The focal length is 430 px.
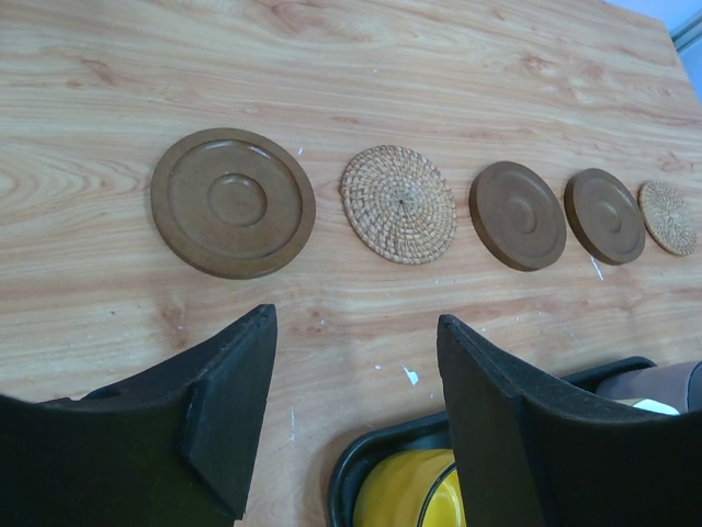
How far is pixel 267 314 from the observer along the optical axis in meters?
0.136

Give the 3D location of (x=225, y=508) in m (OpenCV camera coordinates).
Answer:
(-0.030, 0.054, 0.095)

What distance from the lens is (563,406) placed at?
72mm

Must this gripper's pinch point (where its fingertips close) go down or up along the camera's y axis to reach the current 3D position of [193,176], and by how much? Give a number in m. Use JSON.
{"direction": "up", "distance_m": 0.079}

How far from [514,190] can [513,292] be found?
10.1cm

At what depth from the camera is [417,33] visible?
0.437 meters

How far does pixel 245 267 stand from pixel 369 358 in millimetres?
107

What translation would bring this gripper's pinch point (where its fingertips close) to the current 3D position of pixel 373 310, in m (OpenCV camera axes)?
(0.012, 0.013, 0.168)

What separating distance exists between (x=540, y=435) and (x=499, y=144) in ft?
1.368

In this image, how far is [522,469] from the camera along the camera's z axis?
70 millimetres

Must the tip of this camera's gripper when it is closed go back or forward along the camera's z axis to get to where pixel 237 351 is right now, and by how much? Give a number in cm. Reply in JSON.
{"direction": "back", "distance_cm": 4.7}

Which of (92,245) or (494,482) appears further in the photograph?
(92,245)

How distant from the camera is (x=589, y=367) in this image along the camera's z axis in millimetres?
388

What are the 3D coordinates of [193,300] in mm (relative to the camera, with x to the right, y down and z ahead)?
(-103, 21, 268)

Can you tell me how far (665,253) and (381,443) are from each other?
0.430 metres

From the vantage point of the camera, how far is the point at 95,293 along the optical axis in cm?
24.7

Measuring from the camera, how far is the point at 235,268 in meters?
0.277

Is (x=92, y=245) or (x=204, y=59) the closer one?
(x=92, y=245)

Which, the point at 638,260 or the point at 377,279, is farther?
the point at 638,260

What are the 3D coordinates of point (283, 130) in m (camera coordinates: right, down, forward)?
(-0.058, -0.107, 0.335)

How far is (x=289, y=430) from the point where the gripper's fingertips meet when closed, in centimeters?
15.0

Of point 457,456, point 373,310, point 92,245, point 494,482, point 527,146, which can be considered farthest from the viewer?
point 527,146

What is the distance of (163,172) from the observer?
27.8 centimetres

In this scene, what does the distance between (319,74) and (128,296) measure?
0.240 meters

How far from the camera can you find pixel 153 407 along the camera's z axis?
63mm

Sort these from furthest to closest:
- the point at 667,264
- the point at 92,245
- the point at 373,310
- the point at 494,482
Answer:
the point at 667,264, the point at 373,310, the point at 92,245, the point at 494,482

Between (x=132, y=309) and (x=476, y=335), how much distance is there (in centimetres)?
21.3
